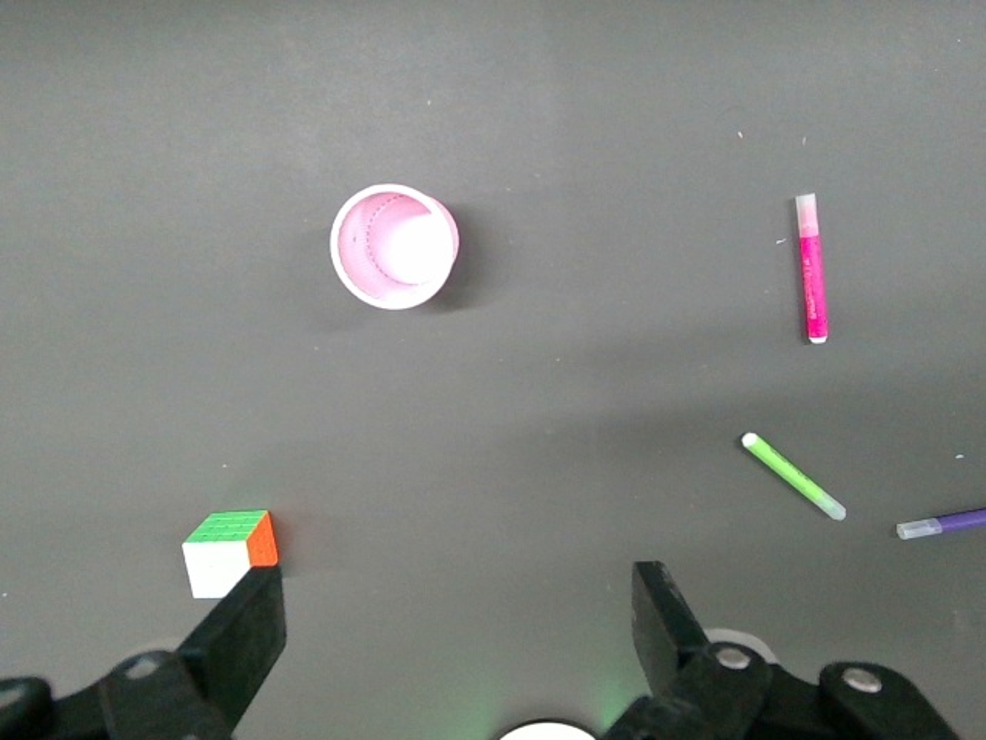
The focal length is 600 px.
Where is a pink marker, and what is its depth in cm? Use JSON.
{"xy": [811, 272], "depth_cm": 52.1}
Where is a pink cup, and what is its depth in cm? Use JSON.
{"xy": [396, 245], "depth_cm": 52.1}
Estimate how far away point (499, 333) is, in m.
0.55
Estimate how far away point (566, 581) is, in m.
0.62
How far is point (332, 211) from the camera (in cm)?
51.9
